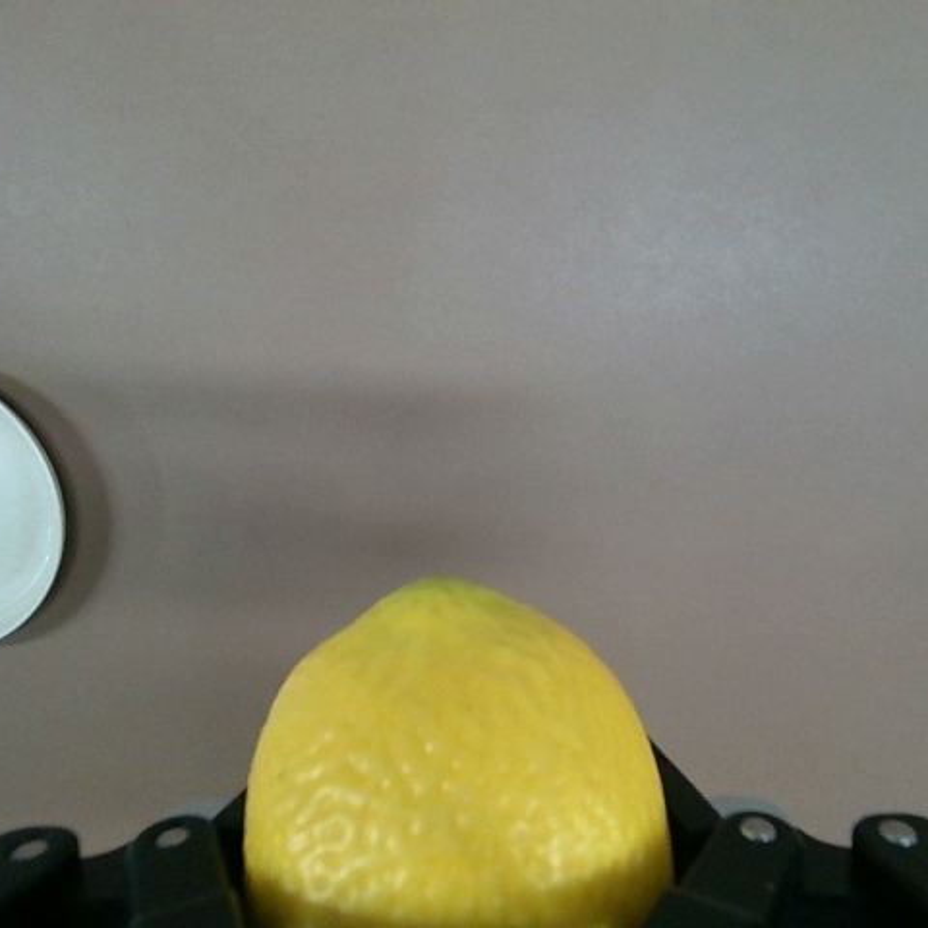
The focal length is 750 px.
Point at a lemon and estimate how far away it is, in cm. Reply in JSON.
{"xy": [455, 774], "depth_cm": 10.9}
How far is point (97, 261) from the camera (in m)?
0.466
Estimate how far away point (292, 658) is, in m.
0.520
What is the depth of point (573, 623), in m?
0.510
